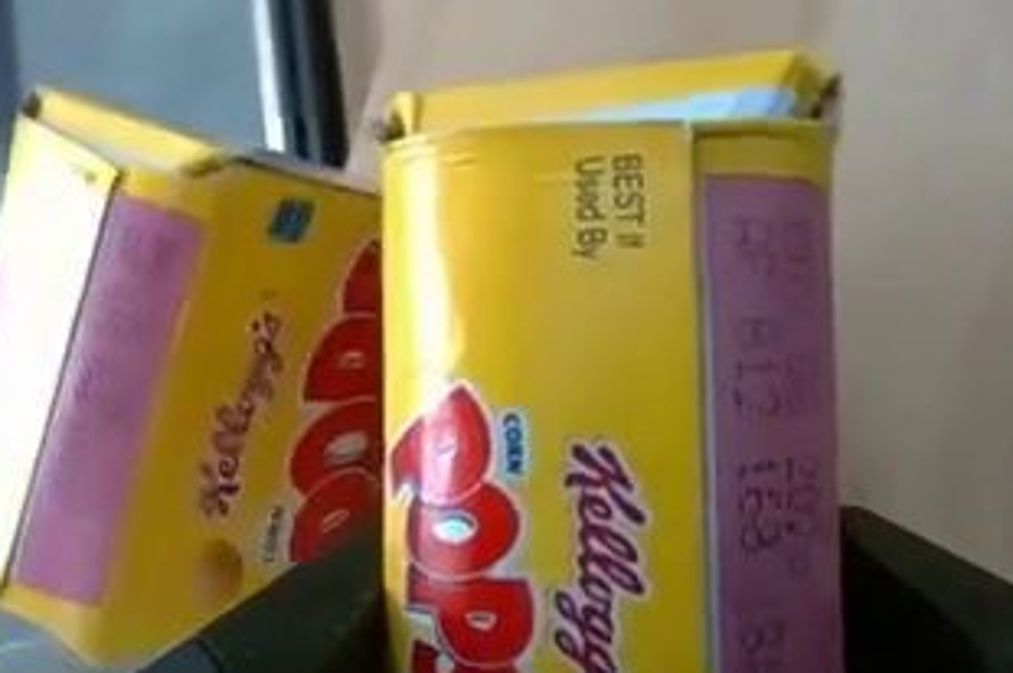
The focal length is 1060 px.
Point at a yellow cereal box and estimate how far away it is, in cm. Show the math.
Location: (158, 459)
Edge pixels: (114, 656), (236, 155)
Size in pixels = √((236 − 114)² + (656 − 155)²) = 516 px
Actual size ≈ 6.7 cm
Distance from the camera = focal length × actual size / size in pixels = 1060 × 6.7 / 516 = 13.8 cm
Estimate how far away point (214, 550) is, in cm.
15.2
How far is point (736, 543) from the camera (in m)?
0.079
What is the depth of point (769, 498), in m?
0.080
